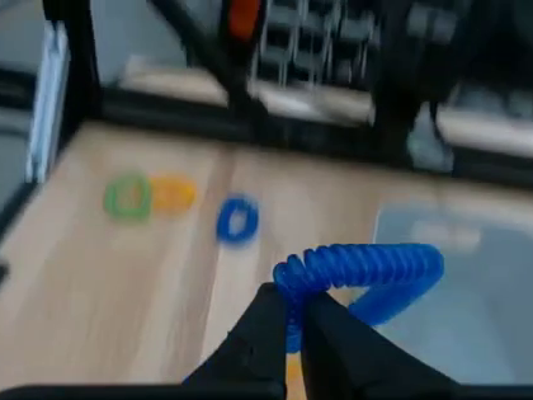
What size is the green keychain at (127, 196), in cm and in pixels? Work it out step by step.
Physical span ~ 4.4 cm
Edges: (104, 196), (150, 196)
Span in pixels = 150 - 104 = 46 px
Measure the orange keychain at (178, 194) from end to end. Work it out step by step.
Physical span ~ 4.4 cm
Edges: (151, 194), (196, 194)
Span in pixels = 196 - 151 = 45 px
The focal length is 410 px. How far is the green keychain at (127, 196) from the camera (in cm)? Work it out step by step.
Distance = focal length * physical span / span in pixels = 410 * 4.4 / 46 = 39.2 cm
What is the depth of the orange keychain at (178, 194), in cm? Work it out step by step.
Distance = focal length * physical span / span in pixels = 410 * 4.4 / 45 = 40.1 cm
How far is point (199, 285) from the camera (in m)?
0.341
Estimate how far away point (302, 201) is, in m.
0.438
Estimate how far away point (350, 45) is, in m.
1.911
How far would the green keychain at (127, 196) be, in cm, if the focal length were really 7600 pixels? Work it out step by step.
Distance = focal length * physical span / span in pixels = 7600 * 4.4 / 46 = 727.0 cm
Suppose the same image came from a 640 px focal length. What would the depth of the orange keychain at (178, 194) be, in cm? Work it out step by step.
Distance = focal length * physical span / span in pixels = 640 * 4.4 / 45 = 62.6 cm
